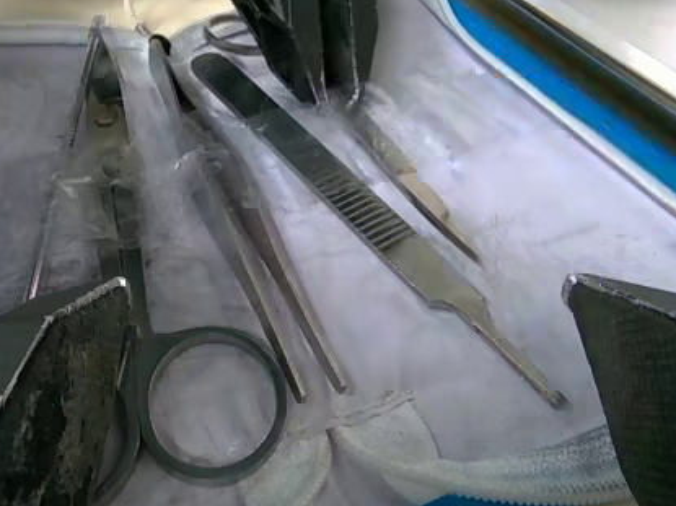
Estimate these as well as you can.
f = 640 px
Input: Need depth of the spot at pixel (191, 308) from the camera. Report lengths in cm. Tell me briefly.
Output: Close to 11.7 centimetres.
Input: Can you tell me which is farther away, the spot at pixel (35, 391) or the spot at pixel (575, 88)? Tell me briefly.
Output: The spot at pixel (575, 88), I'd say.
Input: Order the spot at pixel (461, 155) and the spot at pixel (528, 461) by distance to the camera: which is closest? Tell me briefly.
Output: The spot at pixel (528, 461).
